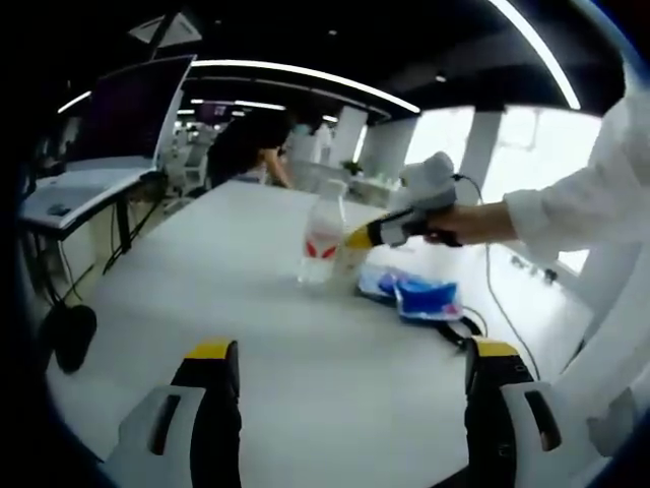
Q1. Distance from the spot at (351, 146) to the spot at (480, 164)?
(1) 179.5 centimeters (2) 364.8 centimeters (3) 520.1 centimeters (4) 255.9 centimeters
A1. (2)

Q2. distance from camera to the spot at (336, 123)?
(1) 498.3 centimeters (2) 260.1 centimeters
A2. (1)

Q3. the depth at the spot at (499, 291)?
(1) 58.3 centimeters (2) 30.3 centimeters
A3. (1)

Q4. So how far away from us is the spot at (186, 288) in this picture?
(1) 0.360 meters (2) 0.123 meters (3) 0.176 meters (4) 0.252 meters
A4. (4)

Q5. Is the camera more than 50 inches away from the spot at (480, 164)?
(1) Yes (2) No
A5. (1)

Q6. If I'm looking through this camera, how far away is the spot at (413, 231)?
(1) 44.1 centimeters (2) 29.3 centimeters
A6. (2)

